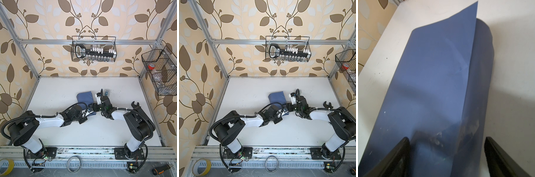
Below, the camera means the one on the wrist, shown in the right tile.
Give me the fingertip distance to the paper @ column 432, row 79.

about 6.1 centimeters

